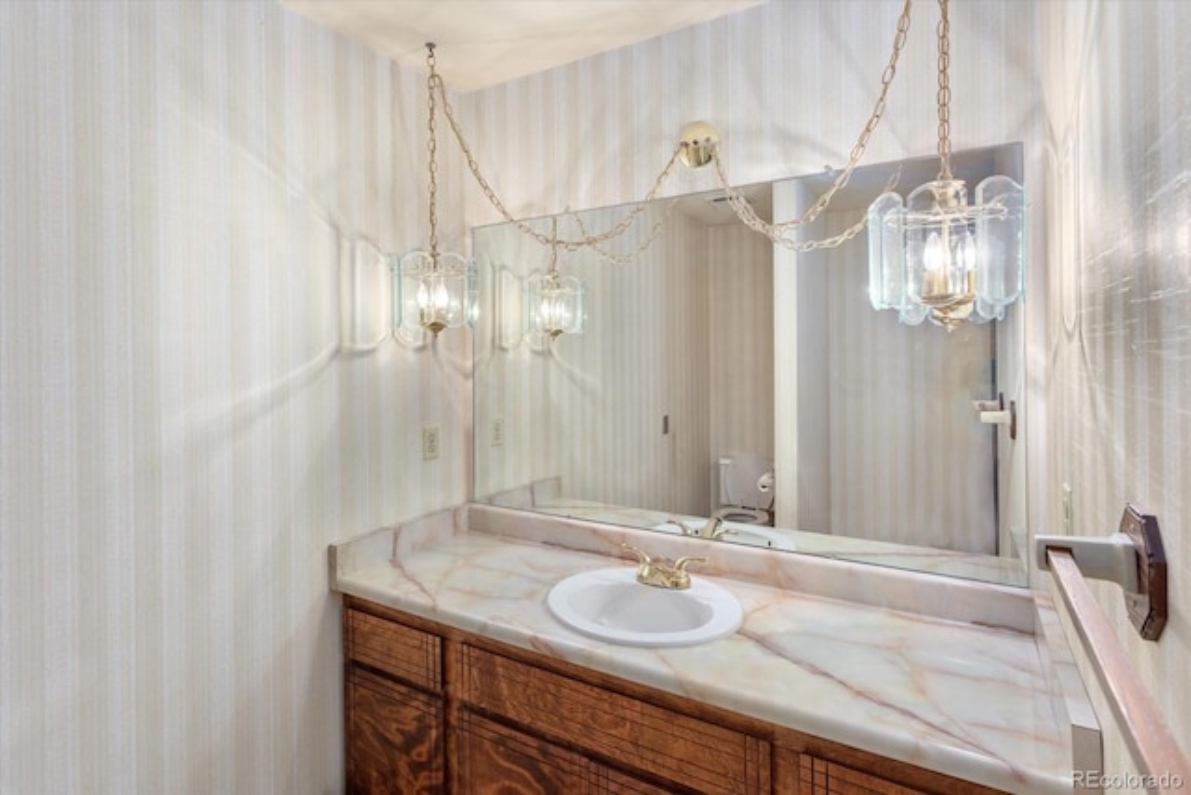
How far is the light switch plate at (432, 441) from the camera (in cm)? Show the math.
Edge pixels: (430, 426), (431, 460)
Real size ≈ 11.7 cm
Apparent size = √((431 - 430)² + (460 - 426)²) = 34 px
Focal length ≈ 620 px
Distance = focal length · real size / apparent size = 620 · 11.7 / 34 = 213.4 cm
